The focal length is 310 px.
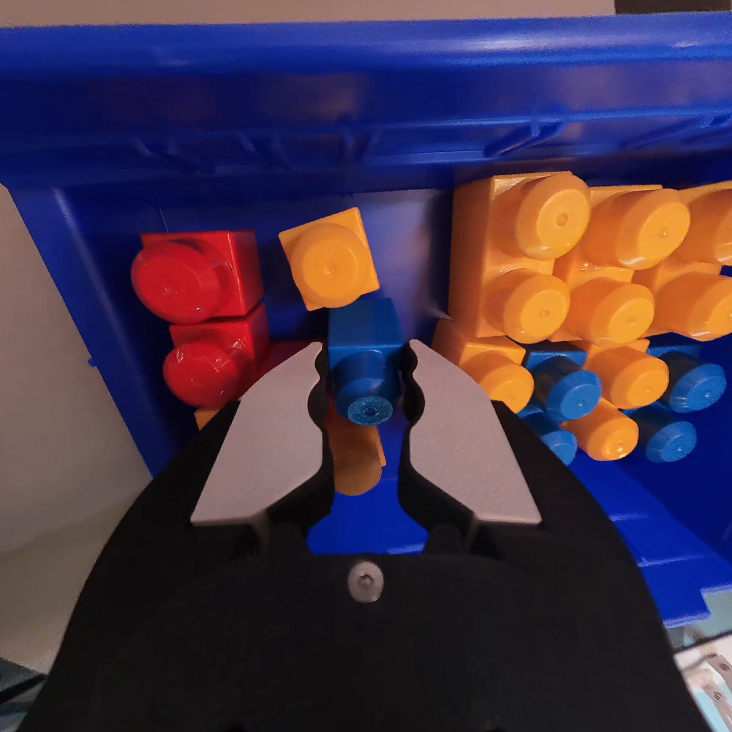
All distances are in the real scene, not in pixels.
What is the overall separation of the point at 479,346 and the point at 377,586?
0.112 meters

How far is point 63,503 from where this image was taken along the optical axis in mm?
203

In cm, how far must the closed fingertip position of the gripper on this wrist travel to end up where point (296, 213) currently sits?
7.1

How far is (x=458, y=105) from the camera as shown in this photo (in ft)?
0.212

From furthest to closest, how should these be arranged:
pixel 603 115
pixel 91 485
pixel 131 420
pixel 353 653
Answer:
pixel 91 485, pixel 131 420, pixel 603 115, pixel 353 653

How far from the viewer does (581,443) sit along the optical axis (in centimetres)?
15.6

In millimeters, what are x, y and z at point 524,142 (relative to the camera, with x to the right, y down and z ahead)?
(46, -64, 88)

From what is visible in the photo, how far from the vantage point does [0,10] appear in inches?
4.26

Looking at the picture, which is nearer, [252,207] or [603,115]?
[603,115]

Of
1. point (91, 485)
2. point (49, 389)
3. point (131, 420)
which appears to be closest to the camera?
point (131, 420)

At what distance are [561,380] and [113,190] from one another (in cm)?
18.3

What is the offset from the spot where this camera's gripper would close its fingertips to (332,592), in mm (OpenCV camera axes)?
(-5, 44, -96)

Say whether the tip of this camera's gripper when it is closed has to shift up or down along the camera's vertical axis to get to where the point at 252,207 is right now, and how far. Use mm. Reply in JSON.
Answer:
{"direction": "up", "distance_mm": 64}

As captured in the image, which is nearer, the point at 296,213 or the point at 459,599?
the point at 459,599

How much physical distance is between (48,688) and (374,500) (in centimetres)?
18.0

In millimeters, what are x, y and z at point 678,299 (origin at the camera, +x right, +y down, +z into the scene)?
(133, -28, 131)

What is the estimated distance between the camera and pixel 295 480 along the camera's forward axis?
70 millimetres

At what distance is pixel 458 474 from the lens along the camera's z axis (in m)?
0.071

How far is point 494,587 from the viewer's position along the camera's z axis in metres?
0.049

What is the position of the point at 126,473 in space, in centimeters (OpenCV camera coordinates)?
(-15.5, 7.0, 19.9)

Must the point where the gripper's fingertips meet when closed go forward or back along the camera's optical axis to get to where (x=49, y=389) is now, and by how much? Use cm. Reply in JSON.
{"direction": "forward", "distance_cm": 2.5}

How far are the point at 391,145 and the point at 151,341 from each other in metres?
0.116

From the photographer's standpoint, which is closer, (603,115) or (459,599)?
(459,599)

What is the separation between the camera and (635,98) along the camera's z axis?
6.8 centimetres

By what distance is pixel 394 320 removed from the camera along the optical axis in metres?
0.138

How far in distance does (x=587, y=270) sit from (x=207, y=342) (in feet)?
0.515
